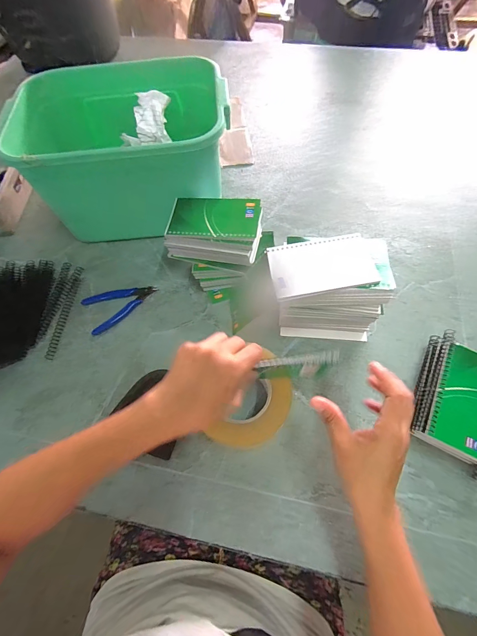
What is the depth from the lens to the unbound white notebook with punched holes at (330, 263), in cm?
39.9
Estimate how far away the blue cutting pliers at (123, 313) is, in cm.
52.8
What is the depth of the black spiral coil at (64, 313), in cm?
52.8
